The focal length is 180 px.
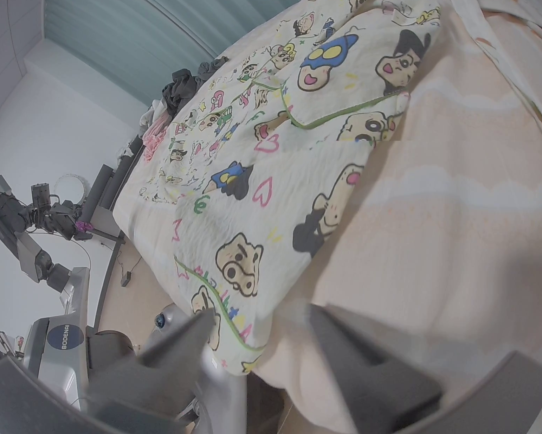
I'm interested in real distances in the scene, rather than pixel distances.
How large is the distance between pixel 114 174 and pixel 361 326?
2.968 meters

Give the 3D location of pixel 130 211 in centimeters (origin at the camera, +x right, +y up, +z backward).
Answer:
(-48.4, 1.8, -52.3)

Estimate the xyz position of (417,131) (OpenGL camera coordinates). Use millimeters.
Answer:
(88, 50, -85)

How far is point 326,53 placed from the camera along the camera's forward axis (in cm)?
10.3

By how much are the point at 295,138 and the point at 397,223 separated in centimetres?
9.0

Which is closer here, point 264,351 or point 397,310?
point 397,310

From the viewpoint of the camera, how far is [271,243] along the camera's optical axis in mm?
113

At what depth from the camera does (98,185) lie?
1791 millimetres

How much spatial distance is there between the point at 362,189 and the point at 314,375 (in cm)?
10.5

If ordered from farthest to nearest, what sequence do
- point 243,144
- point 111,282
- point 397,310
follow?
1. point 111,282
2. point 243,144
3. point 397,310

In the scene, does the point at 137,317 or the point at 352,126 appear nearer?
the point at 352,126

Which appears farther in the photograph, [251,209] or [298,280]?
[251,209]

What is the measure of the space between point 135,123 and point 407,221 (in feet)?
10.441

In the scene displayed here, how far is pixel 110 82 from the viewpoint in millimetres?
1593

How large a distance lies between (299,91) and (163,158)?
49.7cm

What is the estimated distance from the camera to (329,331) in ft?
0.238

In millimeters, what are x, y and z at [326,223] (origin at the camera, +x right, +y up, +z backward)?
(30, -4, -98)

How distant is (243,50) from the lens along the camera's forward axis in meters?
0.579

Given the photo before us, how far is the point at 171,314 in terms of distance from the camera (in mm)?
446

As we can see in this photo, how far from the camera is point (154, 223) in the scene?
0.301 m

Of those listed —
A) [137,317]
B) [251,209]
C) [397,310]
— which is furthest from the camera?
[137,317]

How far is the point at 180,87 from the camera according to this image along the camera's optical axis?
0.671 meters

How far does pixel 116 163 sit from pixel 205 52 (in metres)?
1.977
